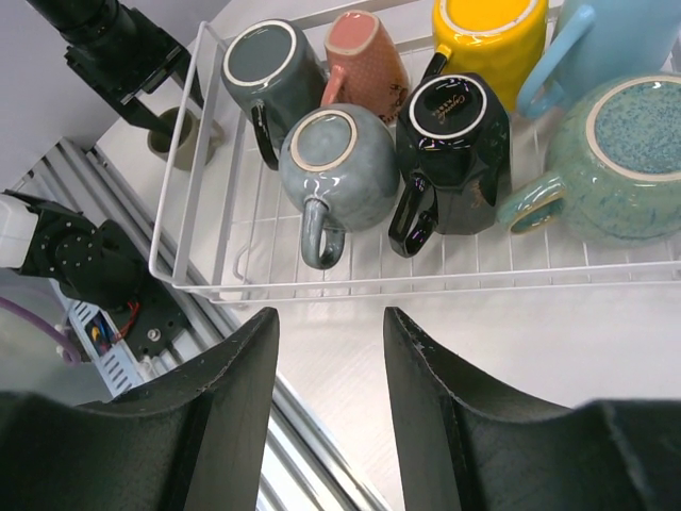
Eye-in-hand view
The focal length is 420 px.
Prompt: the black mug seen at (452,121) how wide
Give it in inches. Number only.
Response: 3.0

Prompt: Estimate, in the real 3D scene, the distance from the black mug seen at (452,121) to the dish rack seen at (253,233). Give it in inches. Number only.
Response: 10.7

Prompt: How far apart are the light blue mug seen at (607,39) and the teal-green mug seen at (611,180) in real space, point to point (inches)? Number only.
Response: 4.2

